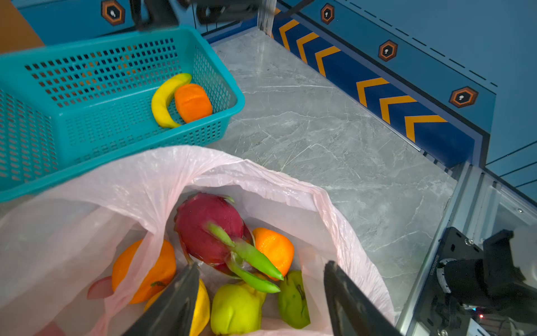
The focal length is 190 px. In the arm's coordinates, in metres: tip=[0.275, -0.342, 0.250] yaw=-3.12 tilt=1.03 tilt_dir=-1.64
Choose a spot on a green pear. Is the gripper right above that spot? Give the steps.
Green pear: pixel (235, 308)
Going straight down, the gripper lands at: (239, 283)
Gap right in the image ≈ -0.004 m
Gap up in the image ≈ -0.024 m
Image right, in the arm's axes = (cos(yaw), sin(yaw)) = (cos(-3.12), sin(-3.12)) = (-1.000, -0.022)
Image up, in the arm's axes = (-sin(yaw), cos(yaw)) = (0.022, -1.000)
Move = gap right × image right + gap up × image up = -0.004 × (-1.000, -0.022) + (-0.024) × (0.022, -1.000) = (0.003, 0.024) m
New position = tip + move = (0.275, -0.342) + (0.003, 0.024) = (0.278, -0.318) m
Distance to move = √(0.003² + 0.024²) = 0.024 m
Lined up (within 0.02 m)? 0.024 ≥ 0.02, so no
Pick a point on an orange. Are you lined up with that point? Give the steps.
Orange: pixel (276, 250)
Going straight down, the gripper lands at: (239, 283)
Gap right in the image ≈ 0.049 m
Gap up in the image ≈ 0.037 m
Image right, in the arm's axes = (cos(yaw), sin(yaw)) = (cos(-3.12), sin(-3.12)) = (-1.000, -0.022)
Image up, in the arm's axes = (-sin(yaw), cos(yaw)) = (0.022, -1.000)
Move = gap right × image right + gap up × image up = 0.049 × (-1.000, -0.022) + 0.037 × (0.022, -1.000) = (-0.048, -0.038) m
New position = tip + move = (0.275, -0.342) + (-0.048, -0.038) = (0.227, -0.380) m
Distance to move = √((-0.048)² + (-0.038)²) = 0.061 m
Lined up (within 0.02 m)? 0.061 ≥ 0.02, so no
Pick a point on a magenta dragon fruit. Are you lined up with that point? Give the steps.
Magenta dragon fruit: pixel (209, 227)
Going straight down, the gripper lands at: (239, 283)
Gap right in the image ≈ -0.043 m
Gap up in the image ≈ 0.057 m
Image right, in the arm's axes = (cos(yaw), sin(yaw)) = (cos(-3.12), sin(-3.12)) = (-1.000, -0.022)
Image up, in the arm's axes = (-sin(yaw), cos(yaw)) = (0.022, -1.000)
Move = gap right × image right + gap up × image up = -0.043 × (-1.000, -0.022) + 0.057 × (0.022, -1.000) = (0.044, -0.056) m
New position = tip + move = (0.275, -0.342) + (0.044, -0.056) = (0.319, -0.398) m
Distance to move = √(0.044² + (-0.056)²) = 0.071 m
Lined up (within 0.02 m)? 0.071 ≥ 0.02, so no
